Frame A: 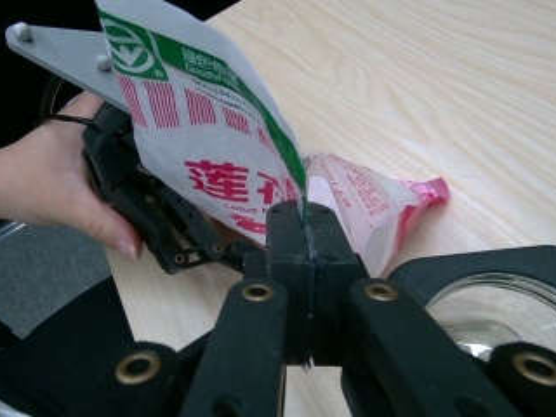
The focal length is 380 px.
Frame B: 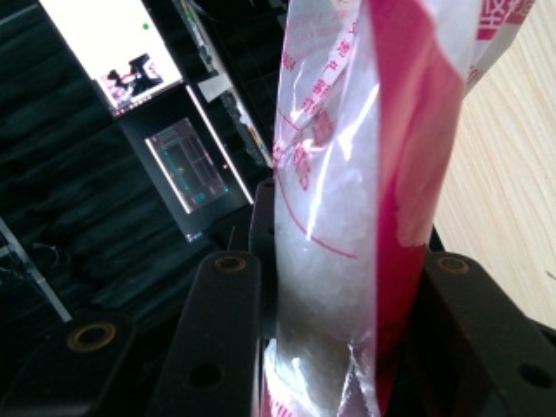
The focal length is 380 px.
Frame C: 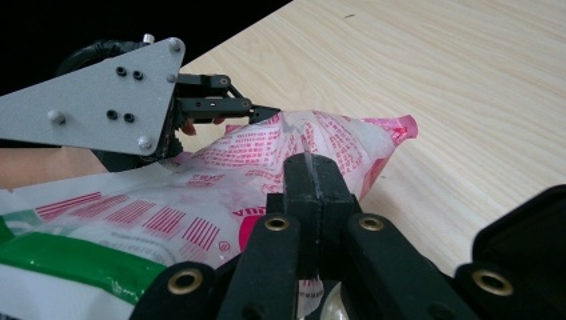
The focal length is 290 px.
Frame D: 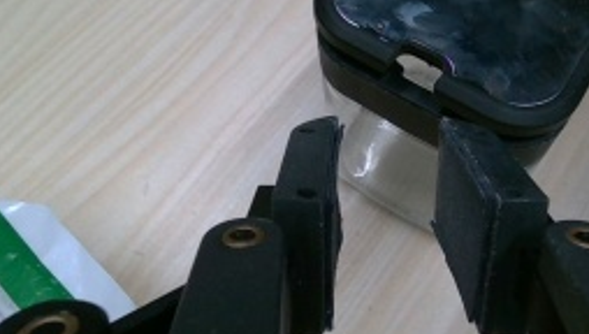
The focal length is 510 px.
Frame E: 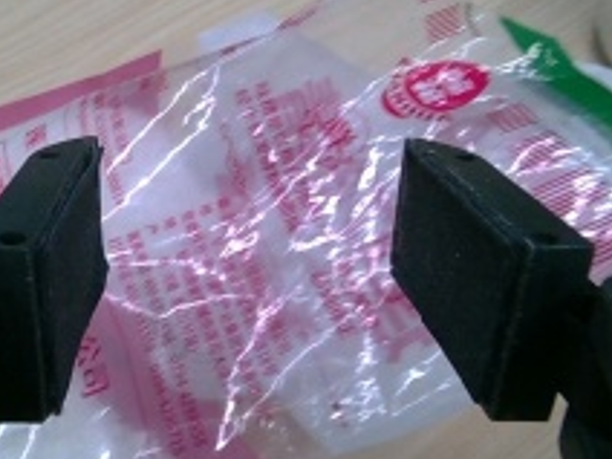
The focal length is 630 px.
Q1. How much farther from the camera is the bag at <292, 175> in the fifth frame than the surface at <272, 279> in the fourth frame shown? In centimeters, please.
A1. 10.4cm

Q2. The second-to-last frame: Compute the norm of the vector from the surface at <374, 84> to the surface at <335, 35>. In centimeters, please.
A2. approx. 1.6cm

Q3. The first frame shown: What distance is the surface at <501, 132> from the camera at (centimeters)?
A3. approx. 26.1cm

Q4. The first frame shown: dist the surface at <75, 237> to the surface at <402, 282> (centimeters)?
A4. approx. 119.9cm

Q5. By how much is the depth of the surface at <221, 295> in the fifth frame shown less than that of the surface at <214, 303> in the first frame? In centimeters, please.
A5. 8.0cm

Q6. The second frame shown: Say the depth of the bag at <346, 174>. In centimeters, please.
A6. approx. 6.2cm

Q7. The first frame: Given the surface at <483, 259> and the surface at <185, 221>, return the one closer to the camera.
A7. the surface at <483, 259>

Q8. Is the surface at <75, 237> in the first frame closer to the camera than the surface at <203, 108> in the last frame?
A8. nope

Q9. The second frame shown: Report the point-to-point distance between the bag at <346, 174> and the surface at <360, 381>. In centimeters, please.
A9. approx. 4.0cm

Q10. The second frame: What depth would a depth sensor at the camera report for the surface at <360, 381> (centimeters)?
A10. approx. 7.2cm

